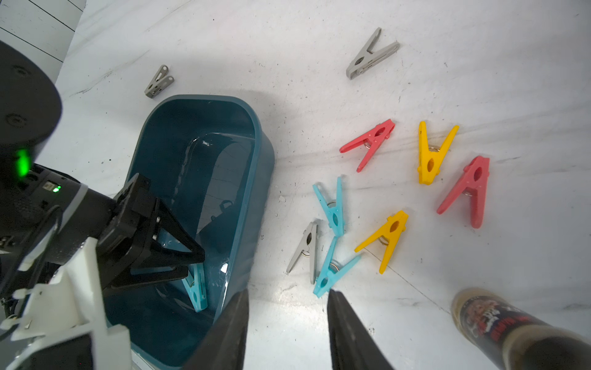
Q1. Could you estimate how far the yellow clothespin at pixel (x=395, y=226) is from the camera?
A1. ~19.2 centimeters

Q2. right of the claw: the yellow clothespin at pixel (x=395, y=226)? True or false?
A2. True

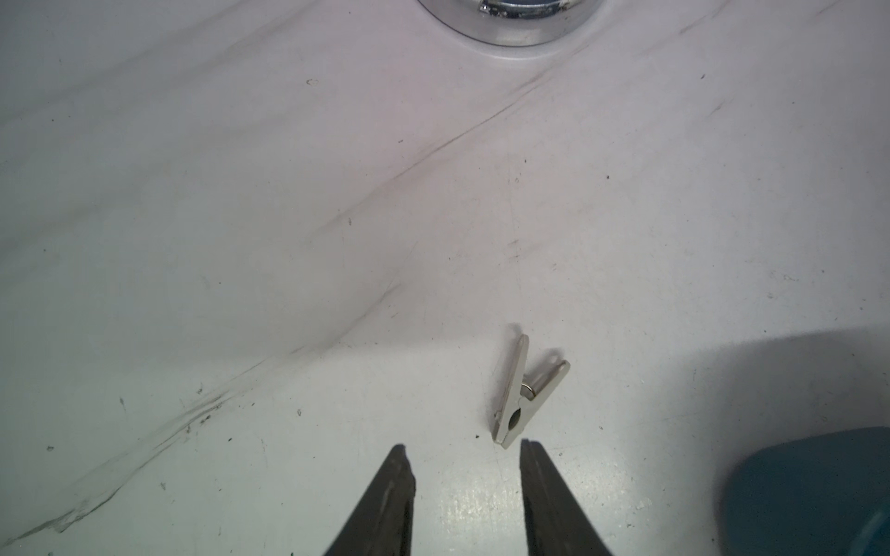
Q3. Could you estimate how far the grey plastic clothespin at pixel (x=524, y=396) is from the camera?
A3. ~17.3 centimeters

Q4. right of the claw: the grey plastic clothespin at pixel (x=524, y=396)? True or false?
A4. True

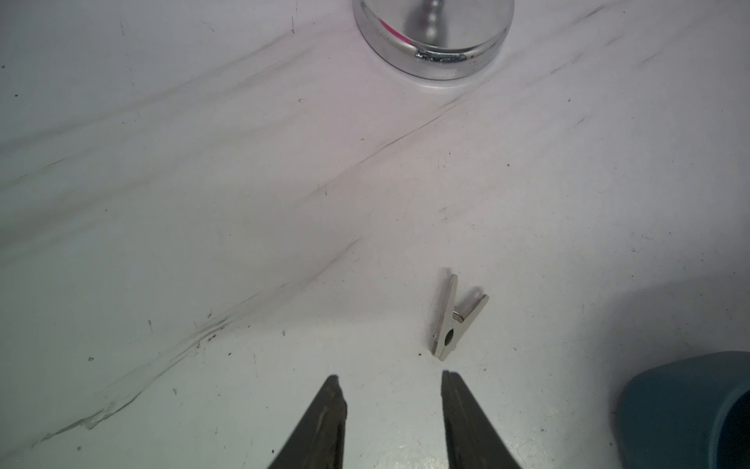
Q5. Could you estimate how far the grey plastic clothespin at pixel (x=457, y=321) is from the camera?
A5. ~19.0 centimeters

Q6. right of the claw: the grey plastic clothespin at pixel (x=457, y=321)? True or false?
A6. True

